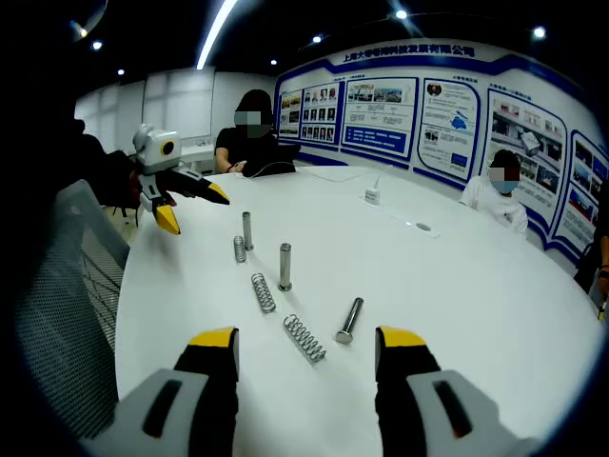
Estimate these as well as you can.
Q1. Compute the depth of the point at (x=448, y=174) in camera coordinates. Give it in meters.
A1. Around 1.628m.

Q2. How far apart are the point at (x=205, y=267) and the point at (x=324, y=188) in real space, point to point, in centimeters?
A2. Around 47.9cm.

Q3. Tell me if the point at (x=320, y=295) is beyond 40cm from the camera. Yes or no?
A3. No.

